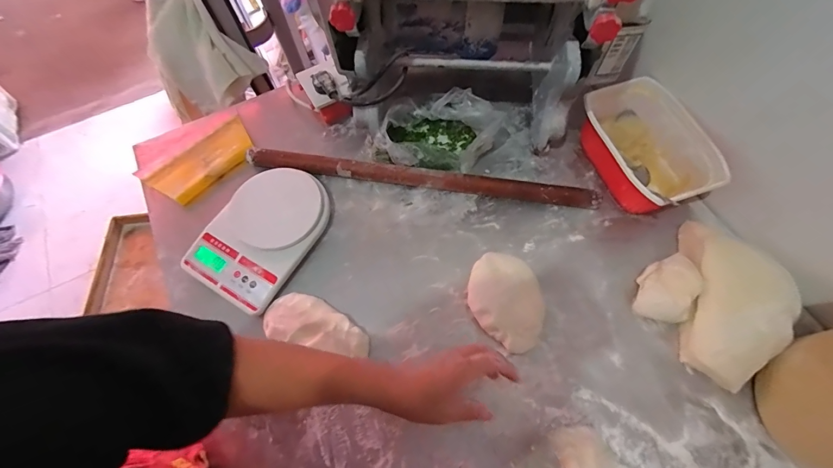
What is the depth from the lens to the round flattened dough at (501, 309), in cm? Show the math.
Opposite edges: (509, 254), (509, 352)
Real size parallel to the image plane ≈ 13.6 cm
Apparent size = 352 - 254 = 98 px
Focal length ≈ 360 px
Distance = focal length · real size / apparent size = 360 · 13.6 / 98 = 50.0 cm
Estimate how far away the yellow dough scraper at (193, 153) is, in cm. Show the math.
Opposite edges: (141, 182), (250, 137)
Real size parallel to the image plane ≈ 19.9 cm
Apparent size = √((250 - 141)² + (182 - 137)²) = 118 px
Distance = focal length · real size / apparent size = 360 · 19.9 / 118 = 60.7 cm
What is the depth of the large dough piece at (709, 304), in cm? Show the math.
Opposite edges: (650, 264), (767, 363)
Real size parallel to the image plane ≈ 19.6 cm
Apparent size = √((767 - 650)² + (363 - 264)²) = 153 px
Distance = focal length · real size / apparent size = 360 · 19.6 / 153 = 46.1 cm
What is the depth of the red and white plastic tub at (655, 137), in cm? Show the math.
Opposite edges: (609, 85), (685, 200)
Real size parallel to the image plane ≈ 21.1 cm
Apparent size = √((685 - 609)² + (200 - 85)²) = 138 px
Distance = focal length · real size / apparent size = 360 · 21.1 / 138 = 55.0 cm
